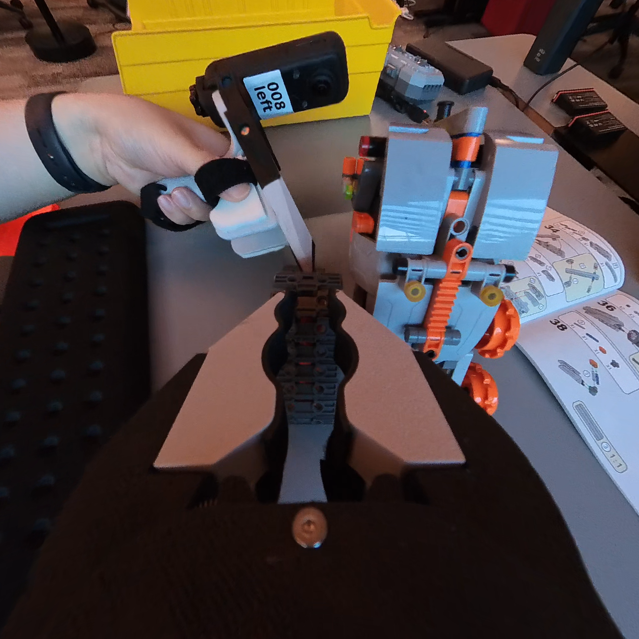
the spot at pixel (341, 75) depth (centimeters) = 23.1
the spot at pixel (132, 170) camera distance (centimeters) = 22.0
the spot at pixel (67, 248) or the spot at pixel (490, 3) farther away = spot at pixel (490, 3)
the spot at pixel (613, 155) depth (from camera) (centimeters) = 37.3
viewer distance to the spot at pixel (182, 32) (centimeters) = 27.4
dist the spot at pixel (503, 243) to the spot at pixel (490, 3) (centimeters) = 332.4
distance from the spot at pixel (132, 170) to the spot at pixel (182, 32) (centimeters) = 16.4
